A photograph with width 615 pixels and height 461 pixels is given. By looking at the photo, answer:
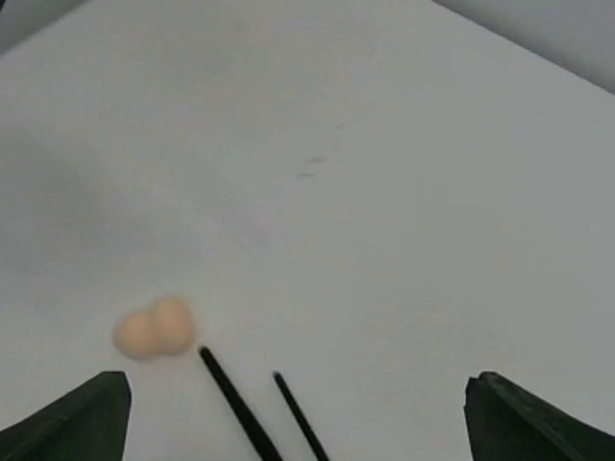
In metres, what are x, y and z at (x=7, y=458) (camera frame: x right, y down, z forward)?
(-0.043, 0.033, 0.091)

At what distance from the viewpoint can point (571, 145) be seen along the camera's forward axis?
0.523 m

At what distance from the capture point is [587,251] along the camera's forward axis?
18.28 inches

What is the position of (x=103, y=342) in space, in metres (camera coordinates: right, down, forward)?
(-0.148, 0.082, 0.468)

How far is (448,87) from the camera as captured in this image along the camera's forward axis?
57.7cm

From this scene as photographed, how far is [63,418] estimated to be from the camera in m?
0.109

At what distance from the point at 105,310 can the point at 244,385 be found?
0.417ft

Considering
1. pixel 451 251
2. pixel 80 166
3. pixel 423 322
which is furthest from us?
pixel 80 166

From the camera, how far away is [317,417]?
415 mm

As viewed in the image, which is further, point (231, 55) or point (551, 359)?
point (231, 55)

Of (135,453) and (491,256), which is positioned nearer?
(135,453)

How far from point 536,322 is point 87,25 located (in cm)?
53.4

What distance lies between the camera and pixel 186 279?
492 millimetres

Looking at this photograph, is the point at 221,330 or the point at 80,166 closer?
the point at 221,330

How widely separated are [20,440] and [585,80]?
0.567 meters

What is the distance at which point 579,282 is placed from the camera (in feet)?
1.478

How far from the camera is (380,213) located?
50.6 cm

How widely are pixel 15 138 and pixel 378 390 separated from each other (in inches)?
16.14

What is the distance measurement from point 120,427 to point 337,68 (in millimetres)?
508

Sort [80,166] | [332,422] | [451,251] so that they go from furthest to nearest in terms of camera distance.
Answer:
[80,166]
[451,251]
[332,422]

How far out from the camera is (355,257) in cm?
48.5

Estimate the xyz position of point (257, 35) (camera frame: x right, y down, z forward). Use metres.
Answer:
(-0.048, -0.186, 0.649)

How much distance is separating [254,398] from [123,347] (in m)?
0.097
